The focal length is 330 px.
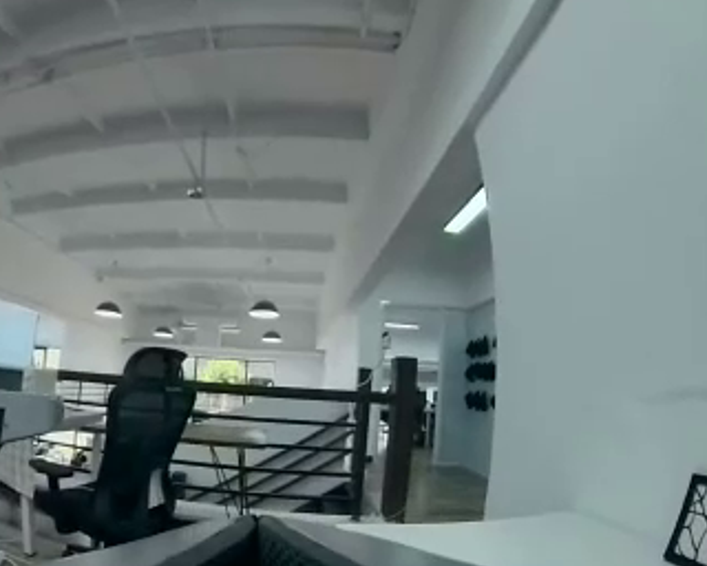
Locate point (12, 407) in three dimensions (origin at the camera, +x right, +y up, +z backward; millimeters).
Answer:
(-175, -58, -106)

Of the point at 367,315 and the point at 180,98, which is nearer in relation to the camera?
the point at 180,98

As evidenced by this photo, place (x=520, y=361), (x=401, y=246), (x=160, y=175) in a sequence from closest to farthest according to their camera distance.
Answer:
(x=520, y=361) < (x=401, y=246) < (x=160, y=175)

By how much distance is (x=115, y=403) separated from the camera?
891 mm

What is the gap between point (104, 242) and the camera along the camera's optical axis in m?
4.278

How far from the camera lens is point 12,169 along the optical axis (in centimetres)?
278.3

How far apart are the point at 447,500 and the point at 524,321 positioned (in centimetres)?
279.5

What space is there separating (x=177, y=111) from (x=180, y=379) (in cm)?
290.1

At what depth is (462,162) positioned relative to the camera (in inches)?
66.96

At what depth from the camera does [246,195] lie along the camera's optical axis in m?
4.017

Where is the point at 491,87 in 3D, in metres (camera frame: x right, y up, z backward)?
(0.542, 0.742, -1.242)

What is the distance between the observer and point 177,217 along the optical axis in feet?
14.295

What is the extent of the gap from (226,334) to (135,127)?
3.168 metres

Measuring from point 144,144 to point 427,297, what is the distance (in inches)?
160.42

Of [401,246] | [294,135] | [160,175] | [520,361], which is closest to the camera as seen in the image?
[520,361]

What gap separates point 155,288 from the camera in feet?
15.498

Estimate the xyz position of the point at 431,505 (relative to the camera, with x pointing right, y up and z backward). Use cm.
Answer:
(86.0, -205.6, -281.3)

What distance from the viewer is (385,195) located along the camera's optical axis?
2767 mm

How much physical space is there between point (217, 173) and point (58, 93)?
1948mm

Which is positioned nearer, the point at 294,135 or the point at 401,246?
the point at 401,246

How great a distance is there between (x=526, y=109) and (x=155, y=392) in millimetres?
1651

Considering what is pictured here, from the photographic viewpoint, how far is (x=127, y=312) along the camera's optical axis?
14.785 ft

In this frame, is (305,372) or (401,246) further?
(305,372)
